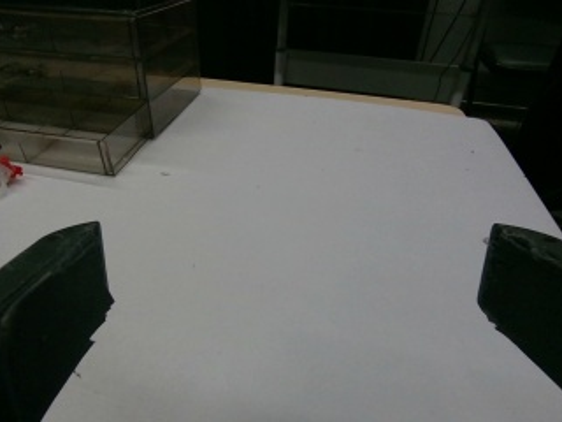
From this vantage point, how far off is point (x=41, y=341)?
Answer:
~6.0 centimetres.
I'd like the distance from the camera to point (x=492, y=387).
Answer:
~16.9 centimetres.
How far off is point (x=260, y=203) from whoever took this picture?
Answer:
~27.1 centimetres.
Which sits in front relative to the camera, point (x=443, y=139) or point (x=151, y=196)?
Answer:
Point (x=151, y=196).
